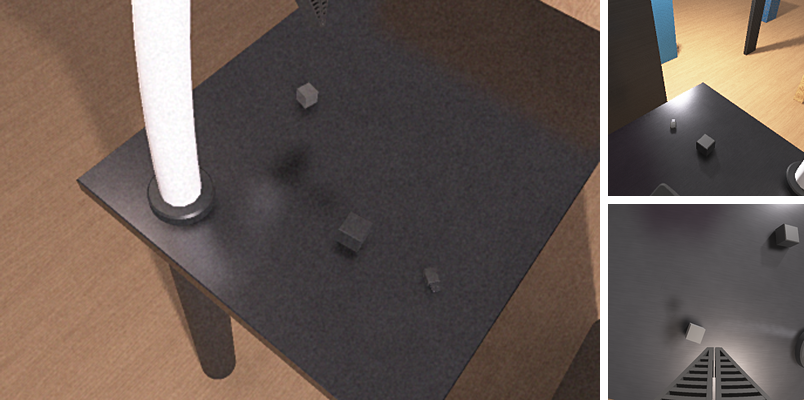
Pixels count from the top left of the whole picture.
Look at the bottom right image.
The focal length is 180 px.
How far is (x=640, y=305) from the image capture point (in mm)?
267

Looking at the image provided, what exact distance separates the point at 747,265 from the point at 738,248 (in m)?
0.033

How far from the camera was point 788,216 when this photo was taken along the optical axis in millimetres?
318

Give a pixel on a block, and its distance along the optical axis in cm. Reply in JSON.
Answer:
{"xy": [695, 333], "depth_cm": 25.9}

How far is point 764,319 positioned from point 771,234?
0.165 m

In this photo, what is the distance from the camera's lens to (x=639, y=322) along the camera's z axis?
10.48 inches

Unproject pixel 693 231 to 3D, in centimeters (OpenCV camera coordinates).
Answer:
(-2.2, -11.9, 28.2)

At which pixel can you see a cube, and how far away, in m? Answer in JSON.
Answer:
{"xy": [786, 236], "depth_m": 0.278}

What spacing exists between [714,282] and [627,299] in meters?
0.143

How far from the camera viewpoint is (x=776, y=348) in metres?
0.308

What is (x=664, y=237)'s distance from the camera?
0.898ft

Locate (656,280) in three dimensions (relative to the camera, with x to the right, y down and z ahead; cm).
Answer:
(-7.9, -3.4, 27.2)

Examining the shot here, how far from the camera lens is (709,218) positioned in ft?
0.942

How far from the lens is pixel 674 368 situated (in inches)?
10.82

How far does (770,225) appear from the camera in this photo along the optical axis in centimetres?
30.9
